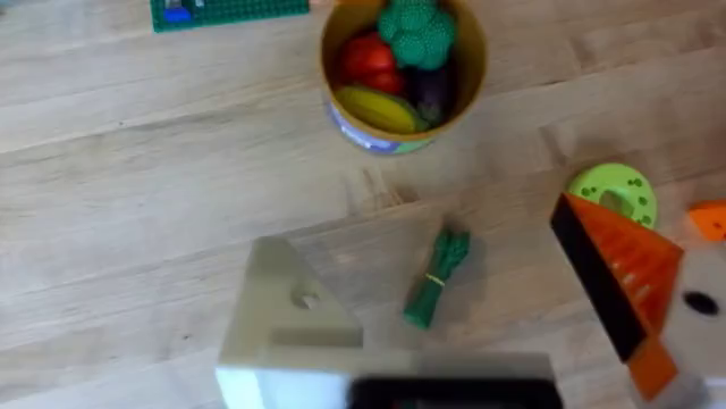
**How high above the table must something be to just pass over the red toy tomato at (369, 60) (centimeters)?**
7.0 cm

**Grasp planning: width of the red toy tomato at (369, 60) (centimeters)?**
5.2 cm

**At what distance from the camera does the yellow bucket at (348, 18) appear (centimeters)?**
39.1 cm

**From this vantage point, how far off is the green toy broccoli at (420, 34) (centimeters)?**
35.8 cm

